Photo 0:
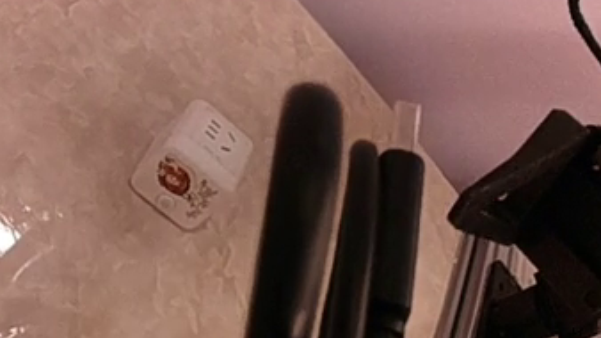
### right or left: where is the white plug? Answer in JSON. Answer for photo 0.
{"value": "left"}

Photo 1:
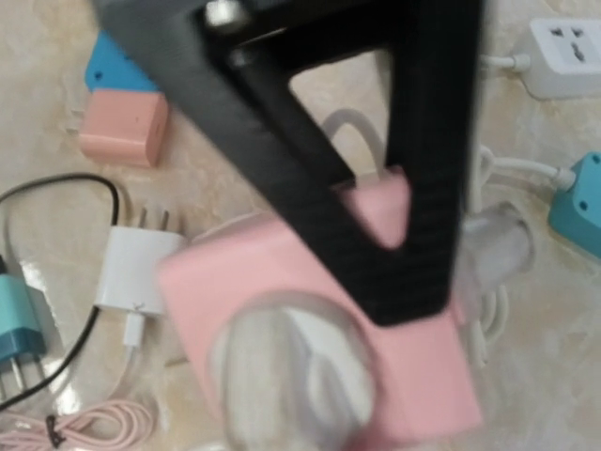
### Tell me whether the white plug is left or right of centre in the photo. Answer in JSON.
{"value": "right"}

